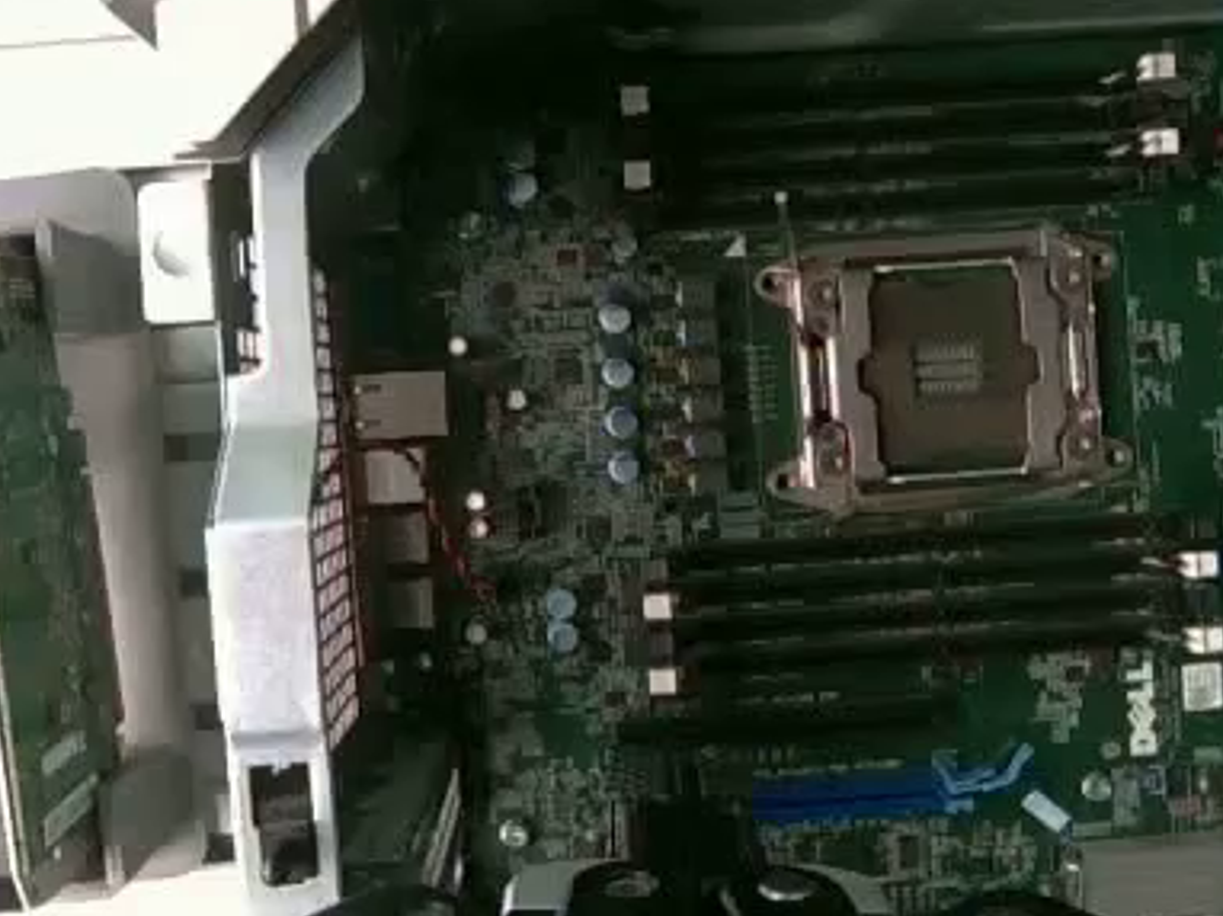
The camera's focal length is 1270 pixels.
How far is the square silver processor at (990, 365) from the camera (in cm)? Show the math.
True size: about 8.4 cm
Opposite edges: (798, 384), (1095, 356)
Size in pixels = sqrt((1095 - 798)^2 + (384 - 356)^2) = 298 px
Distance = focal length * true size / size in pixels = 1270 * 8.4 / 298 = 35.8 cm
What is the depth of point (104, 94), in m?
0.372
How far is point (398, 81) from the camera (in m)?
0.261
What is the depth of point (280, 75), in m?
0.210
